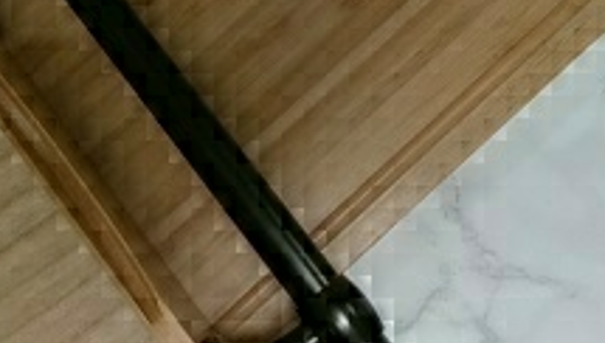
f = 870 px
**Question:** camera to pixel 4,237 longer than camera to pixel 71,198?
**Answer:** Yes

**Question:** Checking: how far is the cutting board seen at 339,43 from my camera right now (centimeters)? A rough figure will do.
**Answer:** Approximately 44 cm

**Question:** What's the range from the camera to pixel 600,220 (centimeters)? A rough figure will do.
**Answer:** Approximately 45 cm

**Question:** Identify the one closer to the camera: pixel 91,192 or pixel 569,127.
**Answer:** Pixel 91,192

**Question:** Find the distance between pixel 533,156 and the camera. [centimeters] A rough figure will do.
**Answer:** Approximately 45 cm

